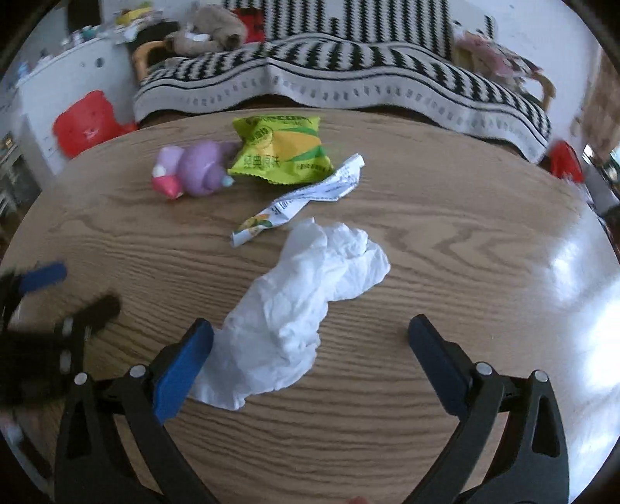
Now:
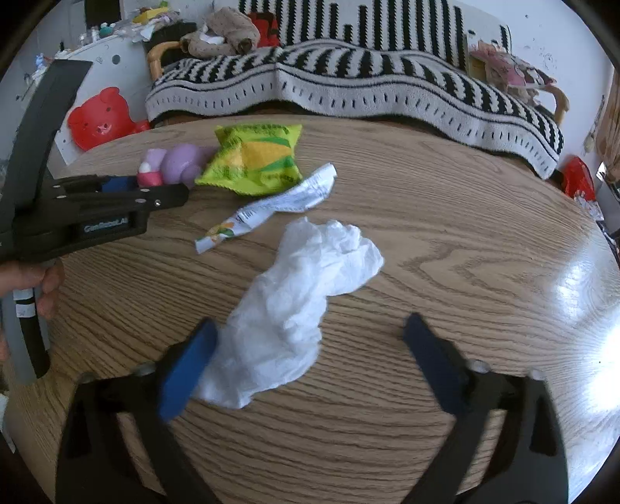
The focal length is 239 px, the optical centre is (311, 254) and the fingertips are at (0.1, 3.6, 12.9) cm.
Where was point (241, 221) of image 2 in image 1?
[277, 212]
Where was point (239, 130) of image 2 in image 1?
[267, 120]
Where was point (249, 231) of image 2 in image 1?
[286, 221]
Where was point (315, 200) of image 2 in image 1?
[347, 189]
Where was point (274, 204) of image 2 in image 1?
[308, 193]
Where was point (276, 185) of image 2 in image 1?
[308, 174]
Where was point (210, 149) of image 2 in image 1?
[228, 145]
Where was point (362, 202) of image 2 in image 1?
[387, 190]
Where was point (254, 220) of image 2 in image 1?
[290, 210]
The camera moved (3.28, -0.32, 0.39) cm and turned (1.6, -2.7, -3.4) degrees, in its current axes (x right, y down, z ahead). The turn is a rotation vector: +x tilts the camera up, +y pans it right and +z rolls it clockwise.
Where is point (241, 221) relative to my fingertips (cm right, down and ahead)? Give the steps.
Match in image 1: (277, 212)
Lens distortion: small
With the camera's turn undone = (277, 212) rotated by (-1.6, 2.7, 3.4) degrees = (291, 217)
Shift in x = 291 - 241 = 50 px
Pixels from centre = 291 - 311 = -20 px
Depth = (focal length * move right - pixels from centre * move ahead) / shift = (239 * 3.28 - (-20) * 0.39) / 50 = (783.92 - (-7.8)) / 50 = 791.72 / 50 = 15.8 cm
Right of the camera ~ -4.8 cm
Down from the camera ~ -2.2 cm
From the fingertips = (right, down, depth) - fingertips = (-4.8, -2.2, 15.8) - (0.1, 3.6, 12.9) = (-4.9, -5.8, 2.9) cm
Would the fingertips close on that exact spot? no
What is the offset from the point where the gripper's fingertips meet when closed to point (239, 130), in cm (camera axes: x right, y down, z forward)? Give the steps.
Match in image 1: (267, 120)
Lens distortion: too large to triangulate
Depth by eye ~ 15.3 cm
Right of the camera ~ -5.3 cm
Down from the camera ~ -9.1 cm
From the fingertips = (right, down, depth) - fingertips = (-5.3, -9.1, 15.3) - (0.1, 3.6, 12.9) = (-5.4, -12.7, 2.4) cm
Would the fingertips close on that exact spot? no
